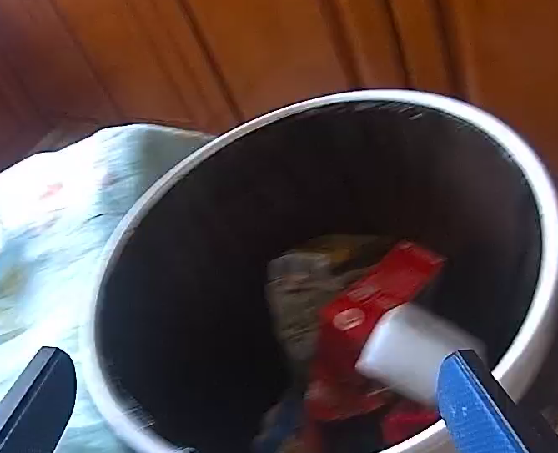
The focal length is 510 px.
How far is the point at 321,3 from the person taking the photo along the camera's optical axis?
2.170 feet

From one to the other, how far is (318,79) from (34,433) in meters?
0.753

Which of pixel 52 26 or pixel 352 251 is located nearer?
pixel 352 251

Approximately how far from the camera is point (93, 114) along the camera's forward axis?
1.351 m

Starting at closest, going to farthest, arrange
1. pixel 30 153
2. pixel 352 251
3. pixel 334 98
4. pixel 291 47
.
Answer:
pixel 334 98, pixel 352 251, pixel 291 47, pixel 30 153

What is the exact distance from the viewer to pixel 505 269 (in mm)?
233

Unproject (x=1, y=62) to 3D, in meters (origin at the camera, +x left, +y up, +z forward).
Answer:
(0.884, 0.521, 1.419)

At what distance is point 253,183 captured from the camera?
0.293 meters

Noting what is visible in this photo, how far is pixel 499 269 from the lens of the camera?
24.1 centimetres

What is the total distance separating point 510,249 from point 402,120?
0.085 metres

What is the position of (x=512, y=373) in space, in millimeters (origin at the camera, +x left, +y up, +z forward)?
(-70, -44, 138)

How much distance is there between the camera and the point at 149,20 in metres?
0.902

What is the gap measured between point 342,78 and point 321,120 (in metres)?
0.508

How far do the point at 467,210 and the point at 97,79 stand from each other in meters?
1.140

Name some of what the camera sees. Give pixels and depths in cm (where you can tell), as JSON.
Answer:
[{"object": "red carton", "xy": [376, 304]}, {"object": "white foam block", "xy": [409, 349], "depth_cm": 21.3}]

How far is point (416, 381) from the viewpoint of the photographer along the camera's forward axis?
21.0 centimetres

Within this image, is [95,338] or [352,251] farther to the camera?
[352,251]

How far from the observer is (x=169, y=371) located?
24.6cm
